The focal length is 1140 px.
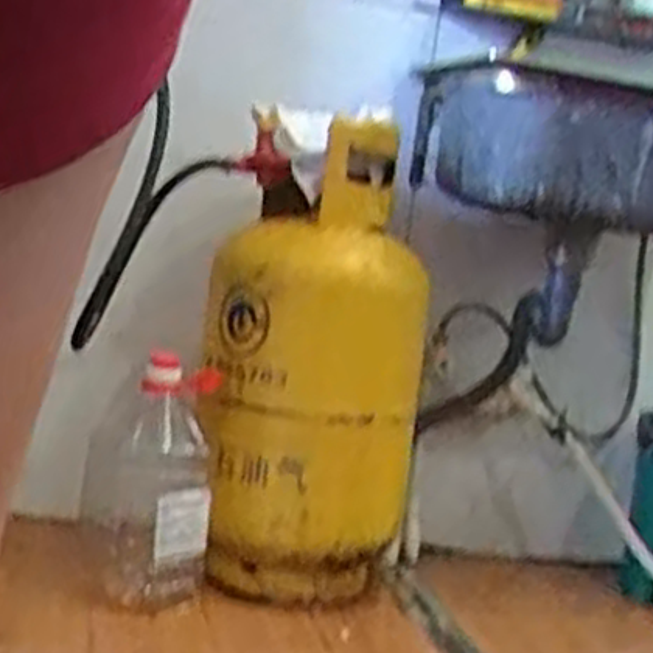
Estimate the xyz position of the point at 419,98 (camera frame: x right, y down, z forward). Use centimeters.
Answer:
(13.6, -33.5, 169.3)

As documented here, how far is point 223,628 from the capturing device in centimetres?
143.7

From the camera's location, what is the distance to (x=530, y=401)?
1720 millimetres

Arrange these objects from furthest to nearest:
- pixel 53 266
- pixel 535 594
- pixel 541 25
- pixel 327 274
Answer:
1. pixel 535 594
2. pixel 541 25
3. pixel 327 274
4. pixel 53 266

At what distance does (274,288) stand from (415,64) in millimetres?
465

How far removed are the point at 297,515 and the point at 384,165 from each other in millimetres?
455

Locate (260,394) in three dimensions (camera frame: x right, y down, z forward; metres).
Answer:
(-0.083, 0.085, 1.441)

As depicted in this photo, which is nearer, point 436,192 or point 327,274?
point 327,274

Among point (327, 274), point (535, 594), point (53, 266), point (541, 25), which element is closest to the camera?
point (53, 266)

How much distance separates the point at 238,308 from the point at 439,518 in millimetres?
542

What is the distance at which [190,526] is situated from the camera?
1460 mm

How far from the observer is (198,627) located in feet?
4.663

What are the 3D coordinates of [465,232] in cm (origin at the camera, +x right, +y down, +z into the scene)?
(20.0, -13.5, 165.5)

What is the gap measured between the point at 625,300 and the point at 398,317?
0.588 meters

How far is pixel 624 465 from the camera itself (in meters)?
1.827

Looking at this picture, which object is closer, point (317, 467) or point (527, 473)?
point (317, 467)

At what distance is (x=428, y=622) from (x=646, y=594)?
15.68 inches

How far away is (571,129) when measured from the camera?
58.10 inches

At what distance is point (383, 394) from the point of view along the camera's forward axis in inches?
56.22

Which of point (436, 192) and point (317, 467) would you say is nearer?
point (317, 467)

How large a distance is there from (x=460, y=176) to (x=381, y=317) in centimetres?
29.1

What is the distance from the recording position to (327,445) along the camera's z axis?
4.707ft

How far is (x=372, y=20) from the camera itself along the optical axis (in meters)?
1.583
